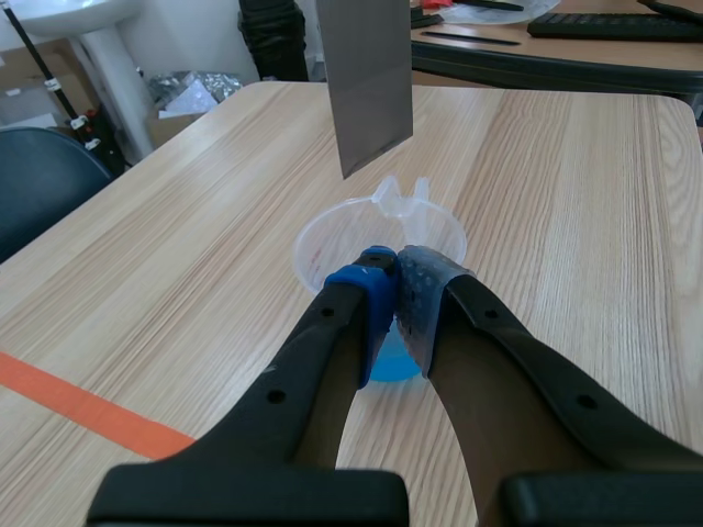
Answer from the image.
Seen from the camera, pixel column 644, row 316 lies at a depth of 28.1 centimeters.
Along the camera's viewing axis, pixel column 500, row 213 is 37.6 centimeters out.
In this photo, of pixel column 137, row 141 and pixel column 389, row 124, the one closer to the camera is pixel column 389, row 124.
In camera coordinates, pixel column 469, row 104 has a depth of 53.7 centimeters.
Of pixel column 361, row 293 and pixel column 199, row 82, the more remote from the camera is pixel column 199, row 82.
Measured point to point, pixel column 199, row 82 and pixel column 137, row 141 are 43.4 centimeters apart.
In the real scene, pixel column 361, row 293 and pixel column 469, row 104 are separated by 51.0 centimeters, point to point.
